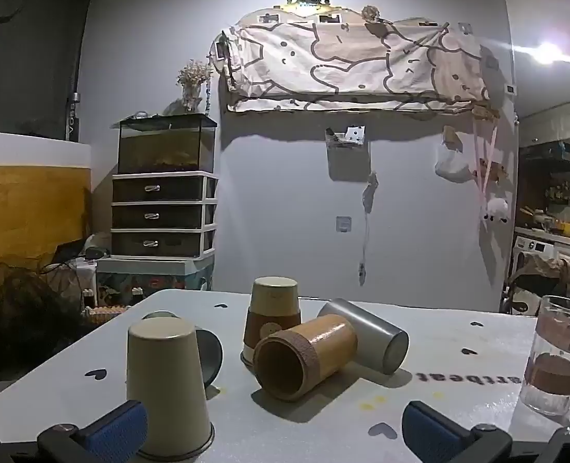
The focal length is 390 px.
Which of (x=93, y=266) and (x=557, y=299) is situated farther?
(x=93, y=266)

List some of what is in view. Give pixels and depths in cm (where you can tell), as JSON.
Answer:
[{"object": "brown-sleeved paper cup", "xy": [272, 316], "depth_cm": 44.3}, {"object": "grey metal cup", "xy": [366, 334], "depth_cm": 44.0}, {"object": "beige paper cup", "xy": [167, 392], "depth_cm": 26.1}, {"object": "bamboo cup", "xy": [302, 362]}, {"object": "brown sleeve", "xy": [555, 375], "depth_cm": 32.7}]

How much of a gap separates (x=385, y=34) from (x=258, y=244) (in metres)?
0.91

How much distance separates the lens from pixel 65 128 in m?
1.34

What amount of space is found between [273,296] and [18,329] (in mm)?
696

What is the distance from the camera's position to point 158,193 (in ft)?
3.85

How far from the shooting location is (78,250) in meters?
1.29

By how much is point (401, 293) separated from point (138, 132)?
1.07 meters

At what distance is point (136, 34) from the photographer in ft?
4.45

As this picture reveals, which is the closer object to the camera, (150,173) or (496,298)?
(150,173)

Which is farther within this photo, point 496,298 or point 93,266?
point 496,298

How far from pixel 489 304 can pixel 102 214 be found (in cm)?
153.2

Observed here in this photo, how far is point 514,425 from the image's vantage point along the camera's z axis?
313mm

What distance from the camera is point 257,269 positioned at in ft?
4.52

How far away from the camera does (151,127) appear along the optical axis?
1.21 m

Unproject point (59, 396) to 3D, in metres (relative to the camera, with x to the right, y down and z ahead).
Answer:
(-0.241, 0.163, 0.331)

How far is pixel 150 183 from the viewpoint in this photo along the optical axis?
1.17 m

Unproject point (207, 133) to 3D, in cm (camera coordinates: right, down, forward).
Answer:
(-25.5, -33.7, 125.6)
